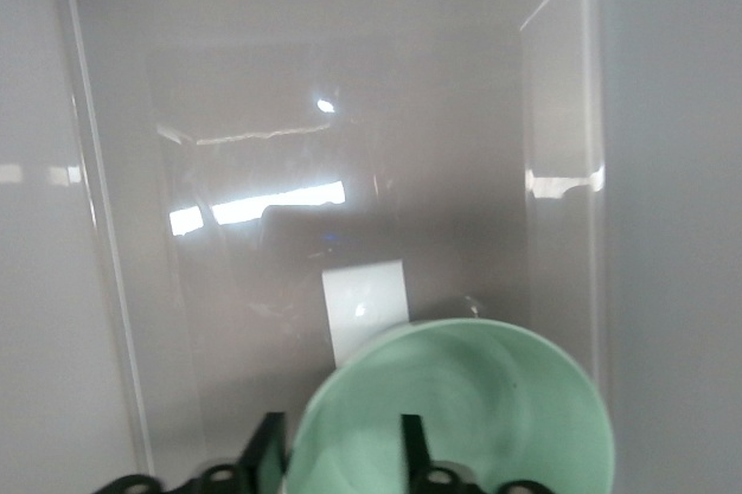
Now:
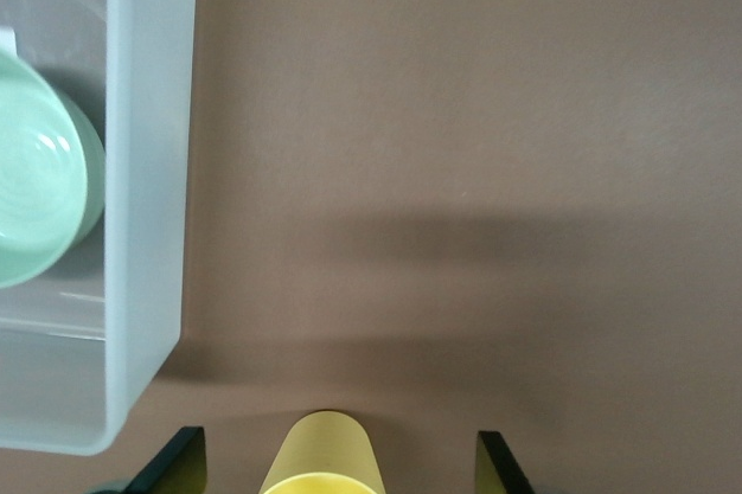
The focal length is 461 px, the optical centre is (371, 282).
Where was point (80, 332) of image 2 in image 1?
out of view
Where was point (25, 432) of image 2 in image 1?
out of view
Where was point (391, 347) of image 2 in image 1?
out of view
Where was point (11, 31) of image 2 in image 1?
[399, 264]
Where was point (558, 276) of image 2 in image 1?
out of view
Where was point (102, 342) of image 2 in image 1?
out of view
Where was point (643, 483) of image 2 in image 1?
out of view
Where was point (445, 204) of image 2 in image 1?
out of view
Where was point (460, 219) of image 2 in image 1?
out of view
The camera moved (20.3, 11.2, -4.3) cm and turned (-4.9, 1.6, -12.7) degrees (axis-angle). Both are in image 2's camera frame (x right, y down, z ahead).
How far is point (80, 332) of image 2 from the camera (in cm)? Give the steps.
Same point in image 1: out of view, so can't triangulate
Depth by eye ~ 28.3 cm
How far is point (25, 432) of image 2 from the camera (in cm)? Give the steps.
Same point in image 1: out of view, so can't triangulate
Depth by eye ~ 19.5 cm
